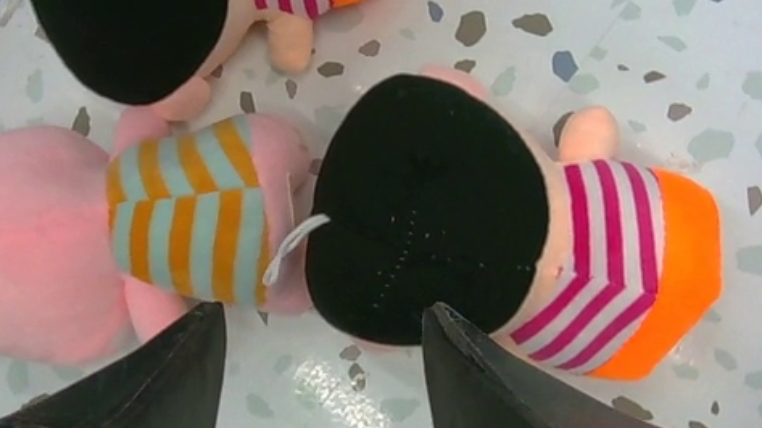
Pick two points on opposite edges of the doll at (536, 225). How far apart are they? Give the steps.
Real size ≈ 16.0 cm
Endpoints: (315, 192), (720, 253)
Size in the image = √((720 - 315)² + (253 - 192)²) = 410 px
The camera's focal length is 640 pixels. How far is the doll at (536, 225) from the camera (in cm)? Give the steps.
Depth = focal length × real size / size in the image = 640 × 16.0 / 410 = 25.0 cm
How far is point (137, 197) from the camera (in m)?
0.263
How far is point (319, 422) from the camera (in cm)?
32.3
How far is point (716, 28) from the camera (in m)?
0.303
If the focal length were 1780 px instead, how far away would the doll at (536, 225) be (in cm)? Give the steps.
Depth = focal length × real size / size in the image = 1780 × 16.0 / 410 = 69.5 cm
